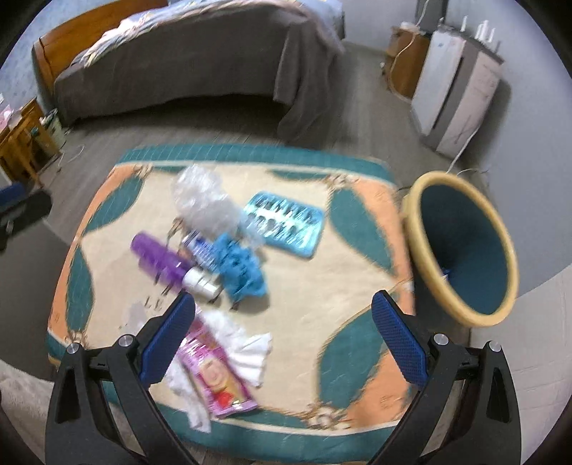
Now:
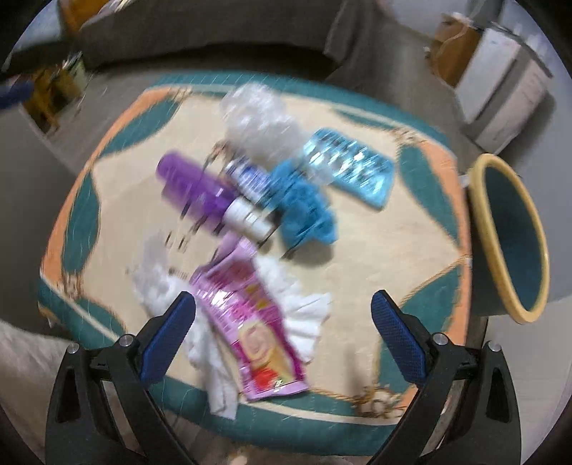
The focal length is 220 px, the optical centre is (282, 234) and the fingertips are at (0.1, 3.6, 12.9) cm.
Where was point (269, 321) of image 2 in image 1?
[221, 357]
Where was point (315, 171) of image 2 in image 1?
[251, 235]
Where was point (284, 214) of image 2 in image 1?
[224, 278]
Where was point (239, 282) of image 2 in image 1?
[196, 331]
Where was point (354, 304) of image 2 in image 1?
[291, 339]
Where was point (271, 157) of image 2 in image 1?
[214, 230]
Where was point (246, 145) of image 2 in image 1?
[193, 223]
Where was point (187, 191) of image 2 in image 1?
[155, 264]
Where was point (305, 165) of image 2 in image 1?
[242, 231]
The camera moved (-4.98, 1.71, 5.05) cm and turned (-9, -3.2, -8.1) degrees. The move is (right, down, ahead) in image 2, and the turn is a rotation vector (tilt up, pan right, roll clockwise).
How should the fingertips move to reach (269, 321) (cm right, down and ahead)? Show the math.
In image 1: (221, 357)
Lens distortion: too large to triangulate
Estimated depth ~ 13.5 cm
Right of the camera ~ -0.9 cm
Down from the camera ~ 5.6 cm
From the fingertips = (right, down, depth) - fingertips = (-0.9, 5.6, 13.5) - (0.1, 3.6, 12.9) = (-1.0, 2.0, 0.6) cm
Is that point where the fingertips would close? no
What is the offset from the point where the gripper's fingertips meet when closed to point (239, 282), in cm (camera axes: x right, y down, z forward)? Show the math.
In image 1: (196, 331)
Lens distortion: too large to triangulate
Estimated depth ~ 13.7 cm
Right of the camera ~ -2.8 cm
Down from the camera ~ 3.1 cm
From the fingertips = (right, down, depth) - fingertips = (-2.8, 3.1, 13.7) - (0.1, 3.6, 12.9) = (-2.9, -0.5, 0.8) cm
Is that point where the fingertips would close? maybe
